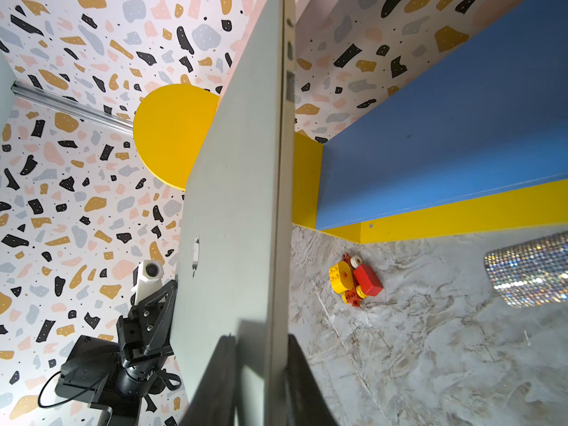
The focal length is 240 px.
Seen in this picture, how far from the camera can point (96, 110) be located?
0.691m

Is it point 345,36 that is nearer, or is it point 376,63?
point 345,36

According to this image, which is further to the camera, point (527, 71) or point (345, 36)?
point (345, 36)

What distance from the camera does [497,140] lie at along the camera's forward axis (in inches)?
11.11

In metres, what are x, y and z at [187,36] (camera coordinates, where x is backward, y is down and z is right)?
(-0.472, -0.342, -0.202)

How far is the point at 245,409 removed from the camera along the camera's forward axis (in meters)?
0.077

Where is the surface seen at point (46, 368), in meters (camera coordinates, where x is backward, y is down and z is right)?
(-0.561, 0.382, -0.625)

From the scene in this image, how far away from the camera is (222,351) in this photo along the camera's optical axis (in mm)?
80

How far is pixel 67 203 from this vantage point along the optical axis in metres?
0.645

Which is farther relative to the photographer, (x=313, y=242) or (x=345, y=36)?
(x=313, y=242)

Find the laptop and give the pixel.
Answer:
(239,221)

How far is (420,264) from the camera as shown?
473 millimetres

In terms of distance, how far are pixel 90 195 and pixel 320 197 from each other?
690mm

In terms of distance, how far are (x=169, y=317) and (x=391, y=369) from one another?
0.413 meters

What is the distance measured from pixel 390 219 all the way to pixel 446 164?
0.232m

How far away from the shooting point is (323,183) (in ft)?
1.797

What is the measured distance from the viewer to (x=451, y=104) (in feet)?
1.095

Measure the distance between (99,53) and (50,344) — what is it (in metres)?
0.712
